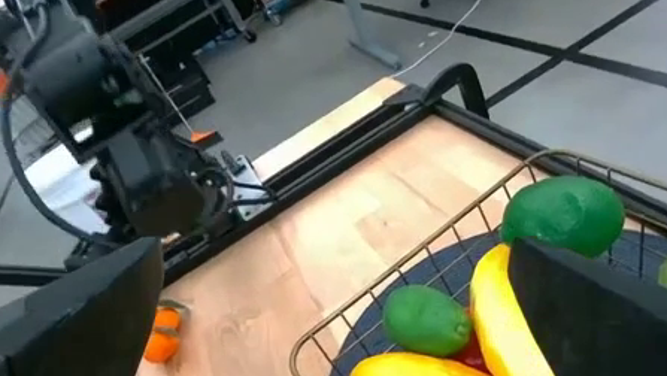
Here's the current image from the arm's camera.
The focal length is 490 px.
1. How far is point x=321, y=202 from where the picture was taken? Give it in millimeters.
Close to 697 mm.
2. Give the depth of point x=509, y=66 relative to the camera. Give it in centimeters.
Close to 231 cm.
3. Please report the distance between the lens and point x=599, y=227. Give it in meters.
0.35 m.
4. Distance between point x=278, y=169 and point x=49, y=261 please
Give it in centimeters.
Straight line: 244 cm.
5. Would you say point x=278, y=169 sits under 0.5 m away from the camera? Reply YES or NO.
NO
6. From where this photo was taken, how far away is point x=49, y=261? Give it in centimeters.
263 cm, roughly.
